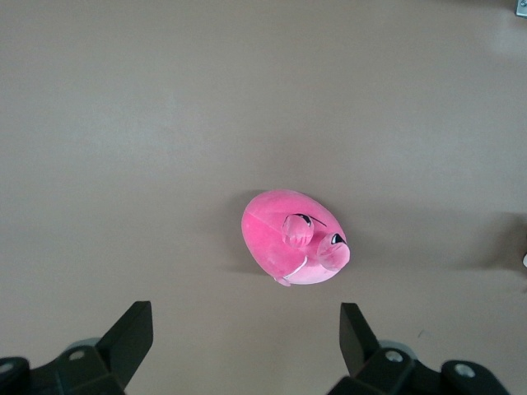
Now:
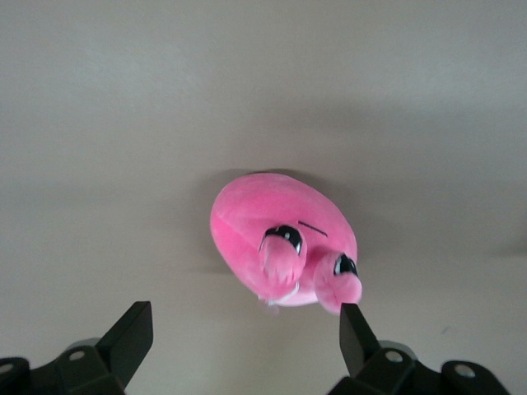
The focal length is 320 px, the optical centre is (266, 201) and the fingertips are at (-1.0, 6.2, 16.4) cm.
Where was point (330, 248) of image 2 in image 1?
[328, 233]
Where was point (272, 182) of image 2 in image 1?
[289, 192]
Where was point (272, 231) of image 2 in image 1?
[292, 214]
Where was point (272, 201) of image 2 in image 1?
[289, 202]
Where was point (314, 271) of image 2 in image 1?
[318, 246]
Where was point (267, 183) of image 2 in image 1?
[285, 193]
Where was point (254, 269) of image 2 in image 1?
[275, 249]
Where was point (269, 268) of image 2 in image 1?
[290, 233]
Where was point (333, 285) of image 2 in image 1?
[331, 250]
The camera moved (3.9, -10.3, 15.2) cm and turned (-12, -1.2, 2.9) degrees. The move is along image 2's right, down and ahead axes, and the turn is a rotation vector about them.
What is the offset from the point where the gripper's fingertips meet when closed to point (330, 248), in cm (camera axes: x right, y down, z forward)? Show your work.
Match in image 1: (328, 233)
Lens distortion: small
Without the rotation = (328, 233) rotated by (12, 1.2, -2.9) degrees = (335, 162)
Parallax in y = 162 - 248 = -86 px
Pixels from centre = 162 - 201 = -39 px
Depth = (focal length * move down - pixels from centre * move ahead) / parallax = (320 * (-10.3) - (-39) * 15.2) / (-86) = (-3296 - (-592.8)) / (-86) = -2703.2 / (-86) = 31.4 cm
Right of the camera = (x - centre x) * depth / focal length = (330 - 266) * 31.4 / 320 = 6.3 cm
Down from the camera = (y - centre y) * depth / focal length = (248 - 201) * 31.4 / 320 = 4.6 cm
From the fingertips = (right, down, depth) - fingertips = (6.3, 4.6, 31.4) - (-1.0, 6.2, 16.4) = (7.3, -1.6, 15.0) cm
Is that point where the fingertips would close? no
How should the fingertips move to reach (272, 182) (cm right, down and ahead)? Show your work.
Match in image 1: (289, 192)
Lens distortion: small
Without the rotation = (289, 192) rotated by (12, 1.2, -2.9) degrees = (294, 122)
Parallax in y = 122 - 182 = -60 px
Pixels from centre = 122 - 201 = -79 px
Depth = (focal length * move down - pixels from centre * move ahead) / parallax = (320 * (-10.3) - (-79) * 15.2) / (-60) = (-3296 - (-1200.8)) / (-60) = -2095.2 / (-60) = 34.9 cm
Right of the camera = (x - centre x) * depth / focal length = (272 - 266) * 34.9 / 320 = 0.7 cm
Down from the camera = (y - centre y) * depth / focal length = (182 - 201) * 34.9 / 320 = -2.1 cm
From the fingertips = (right, down, depth) - fingertips = (0.7, -2.1, 34.9) - (-1.0, 6.2, 16.4) = (1.7, -8.3, 18.5) cm
Is that point where the fingertips would close? no
